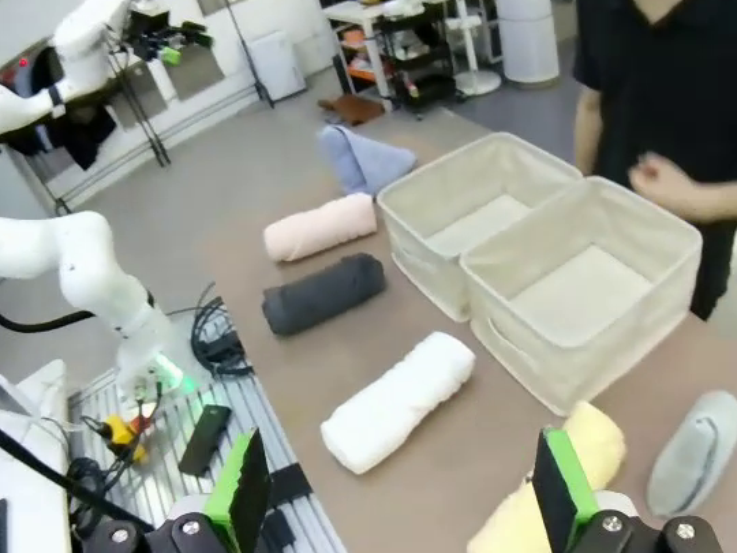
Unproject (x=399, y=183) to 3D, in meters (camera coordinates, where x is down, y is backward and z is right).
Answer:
(-0.155, -0.816, 0.050)

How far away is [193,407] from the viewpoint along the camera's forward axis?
968 mm

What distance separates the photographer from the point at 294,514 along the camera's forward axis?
74.1cm

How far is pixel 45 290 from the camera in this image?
3.117m

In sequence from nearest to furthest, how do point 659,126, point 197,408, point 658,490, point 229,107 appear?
point 658,490
point 659,126
point 197,408
point 229,107

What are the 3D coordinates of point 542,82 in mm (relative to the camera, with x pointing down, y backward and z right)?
(-1347, -3094, 1176)

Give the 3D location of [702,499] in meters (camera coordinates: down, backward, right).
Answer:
(0.236, -0.409, 0.359)

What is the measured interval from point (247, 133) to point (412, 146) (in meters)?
2.976

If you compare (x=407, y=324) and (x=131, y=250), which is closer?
(x=407, y=324)

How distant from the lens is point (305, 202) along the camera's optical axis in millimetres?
1119

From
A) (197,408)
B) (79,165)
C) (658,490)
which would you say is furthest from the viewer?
(79,165)

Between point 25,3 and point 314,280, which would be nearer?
point 314,280

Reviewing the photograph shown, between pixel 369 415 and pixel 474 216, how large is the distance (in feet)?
1.549

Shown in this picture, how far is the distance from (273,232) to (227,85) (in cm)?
367.5

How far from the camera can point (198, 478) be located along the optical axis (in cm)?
83.6

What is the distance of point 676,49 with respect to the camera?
1.829 ft

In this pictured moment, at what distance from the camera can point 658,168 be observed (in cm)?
67.6

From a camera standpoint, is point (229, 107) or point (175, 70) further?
point (229, 107)

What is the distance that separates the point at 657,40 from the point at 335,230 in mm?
649

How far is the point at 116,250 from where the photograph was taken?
3.093 m

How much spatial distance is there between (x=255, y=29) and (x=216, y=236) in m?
3.493

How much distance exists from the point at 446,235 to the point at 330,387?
0.356m

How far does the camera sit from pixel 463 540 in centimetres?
51.6
